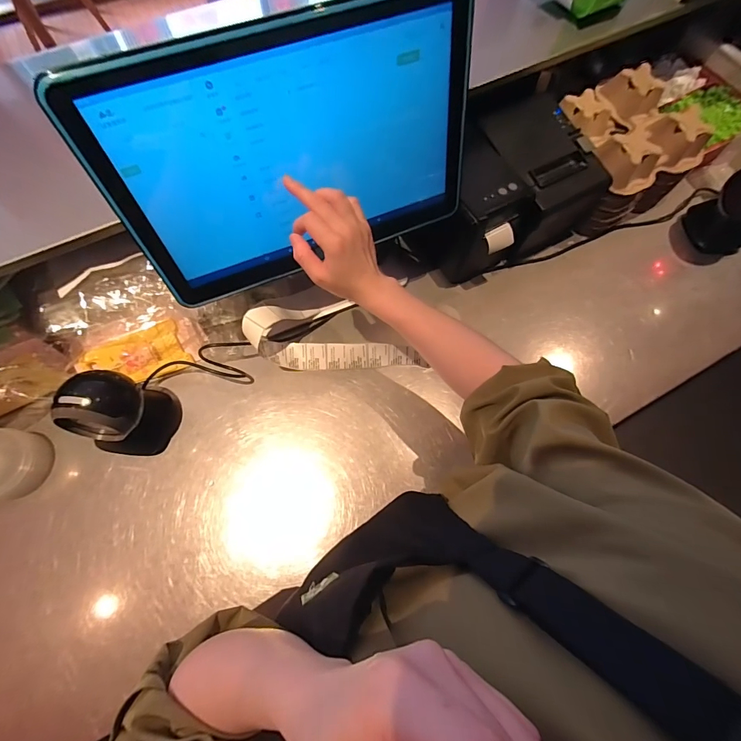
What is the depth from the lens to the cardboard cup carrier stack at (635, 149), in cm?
64.2
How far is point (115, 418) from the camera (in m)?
0.44
